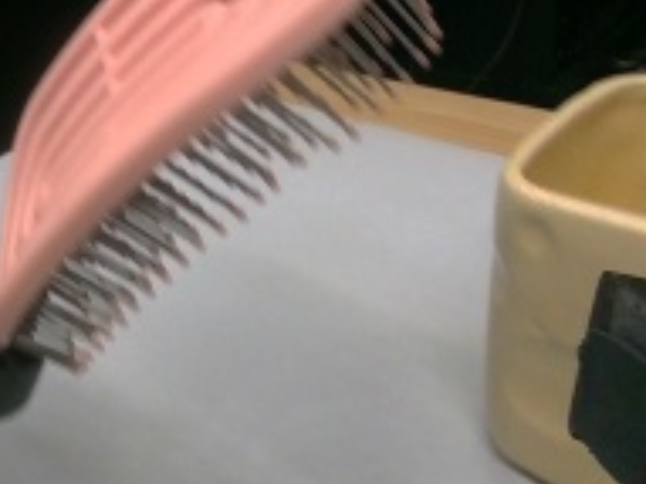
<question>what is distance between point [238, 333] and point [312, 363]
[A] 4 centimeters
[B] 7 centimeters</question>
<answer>[A] 4 centimeters</answer>
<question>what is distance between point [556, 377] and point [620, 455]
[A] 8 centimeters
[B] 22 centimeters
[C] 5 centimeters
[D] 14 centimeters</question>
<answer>[D] 14 centimeters</answer>
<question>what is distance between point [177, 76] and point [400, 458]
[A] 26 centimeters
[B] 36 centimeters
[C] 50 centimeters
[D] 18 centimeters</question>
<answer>[D] 18 centimeters</answer>
